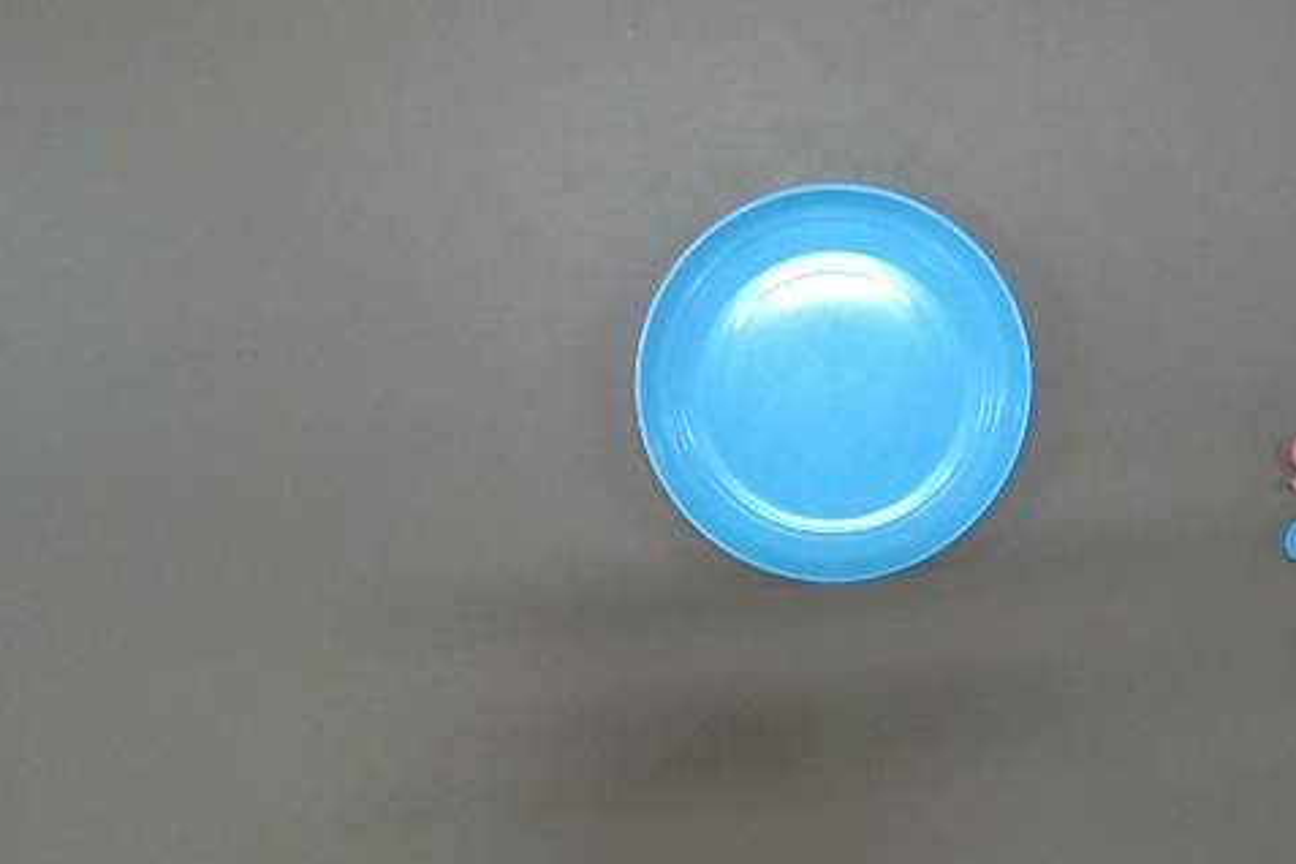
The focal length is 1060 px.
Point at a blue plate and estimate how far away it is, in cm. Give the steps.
Position in the image: (830, 362)
Edge pixels: (694, 523), (974, 242)
Size in the image = sqrt((974 - 694)**2 + (523 - 242)**2) = 397 px
Real size ~ 19.8 cm
Distance from the camera = focal length * real size / size in the image = 1060 * 19.8 / 397 = 52.9 cm
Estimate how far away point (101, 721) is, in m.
0.581
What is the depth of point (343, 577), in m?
0.568
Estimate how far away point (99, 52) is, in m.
0.521
